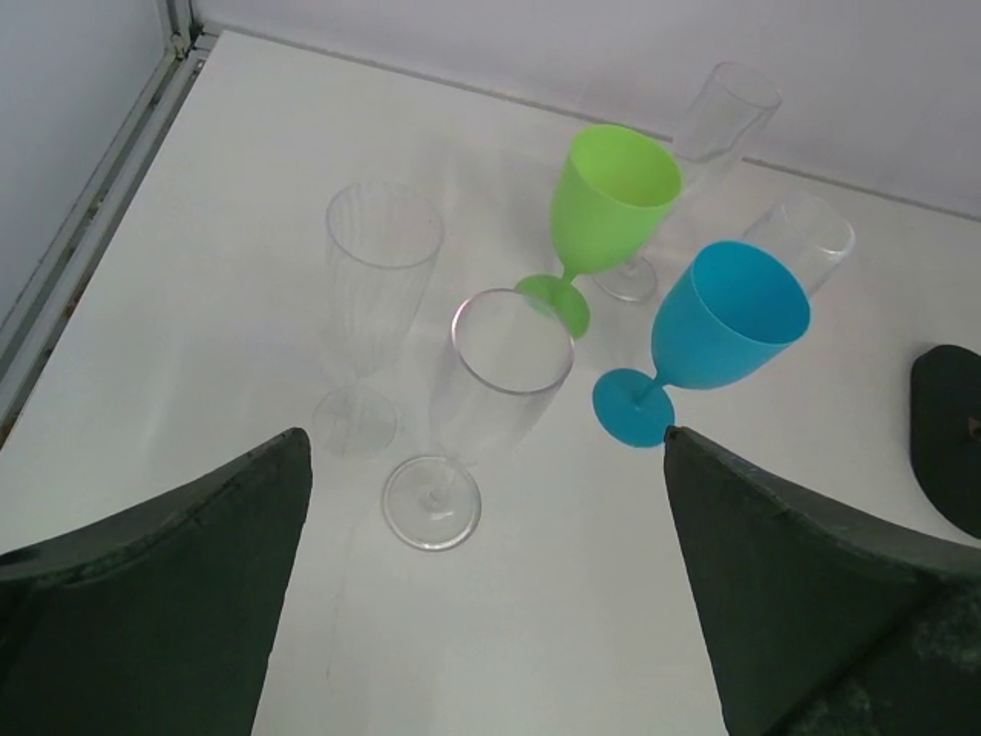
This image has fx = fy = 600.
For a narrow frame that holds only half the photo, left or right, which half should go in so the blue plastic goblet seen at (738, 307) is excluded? left
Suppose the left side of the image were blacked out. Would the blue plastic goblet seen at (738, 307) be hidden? no
